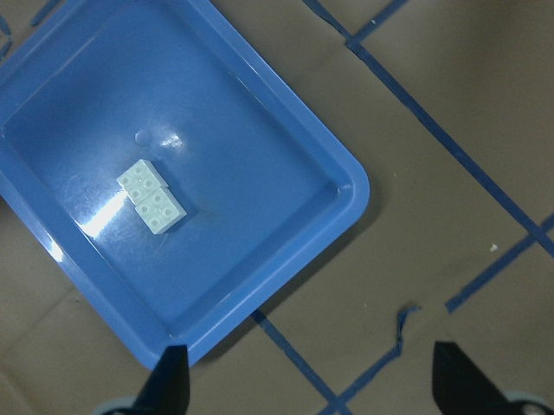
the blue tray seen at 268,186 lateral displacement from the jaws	22 mm left.
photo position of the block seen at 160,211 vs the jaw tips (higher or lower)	Higher.
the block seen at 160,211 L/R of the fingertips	Left.
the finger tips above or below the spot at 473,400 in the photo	Above.
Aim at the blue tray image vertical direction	Up.
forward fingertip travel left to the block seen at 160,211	220 mm.
